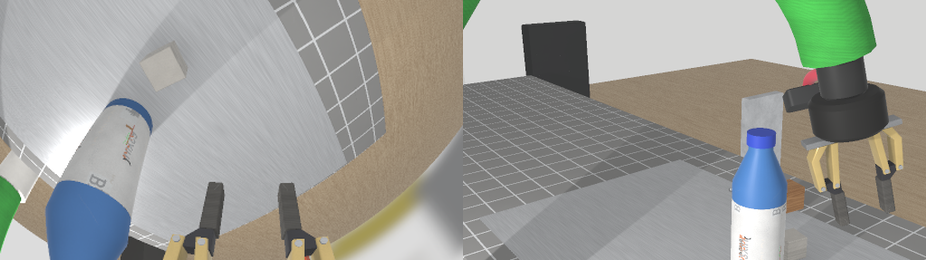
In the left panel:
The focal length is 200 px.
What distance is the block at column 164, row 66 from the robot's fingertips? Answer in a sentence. Measured from the fingertips, the block at column 164, row 66 is 4.5 in away.
